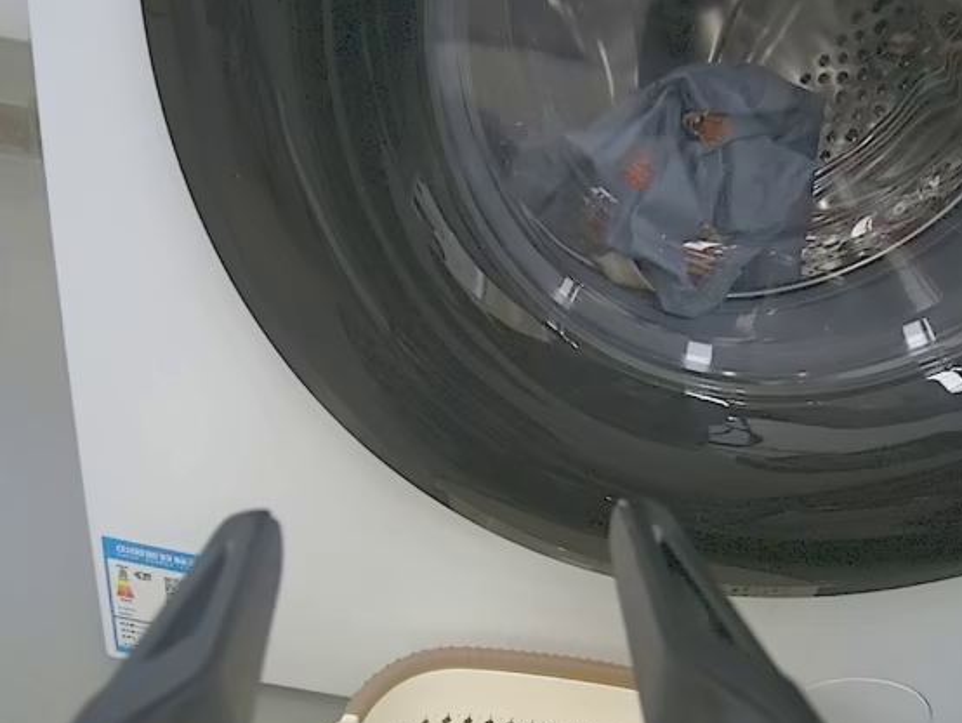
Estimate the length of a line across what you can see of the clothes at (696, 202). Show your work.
True span ≈ 10.9 cm
Edge pixels: (641, 91), (738, 284)
Span in pixels = sqrt((738 - 641)^2 + (284 - 91)^2) = 216 px
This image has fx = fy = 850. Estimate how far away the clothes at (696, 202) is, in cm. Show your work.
Depth = focal length * true span / span in pixels = 850 * 10.9 / 216 = 42.9 cm
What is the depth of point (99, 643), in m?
0.54
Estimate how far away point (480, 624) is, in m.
0.49
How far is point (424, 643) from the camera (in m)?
0.50
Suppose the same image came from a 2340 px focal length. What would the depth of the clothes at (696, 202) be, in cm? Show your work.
Depth = focal length * true span / span in pixels = 2340 * 10.9 / 216 = 118.1 cm
